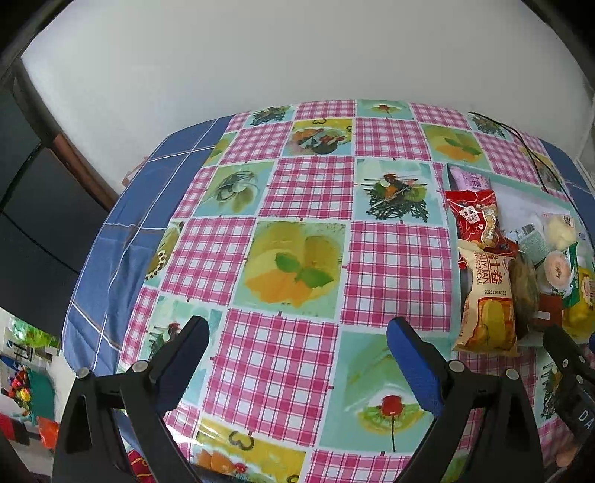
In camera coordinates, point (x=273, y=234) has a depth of 0.276 metres.
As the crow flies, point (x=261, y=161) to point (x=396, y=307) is 0.299 metres.
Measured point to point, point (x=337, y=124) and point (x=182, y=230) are 0.321 metres apart.
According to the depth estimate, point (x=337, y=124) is 0.361 metres from the camera.
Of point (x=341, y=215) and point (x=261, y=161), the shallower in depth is point (x=341, y=215).
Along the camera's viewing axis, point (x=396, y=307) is 0.202 metres out.
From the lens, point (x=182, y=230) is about 0.321 metres away.
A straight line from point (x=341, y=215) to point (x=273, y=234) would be 0.085 metres long.
